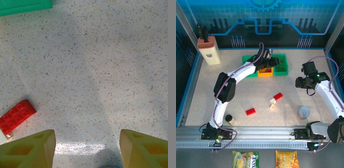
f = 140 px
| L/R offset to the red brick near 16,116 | left by 12.4 centimeters |
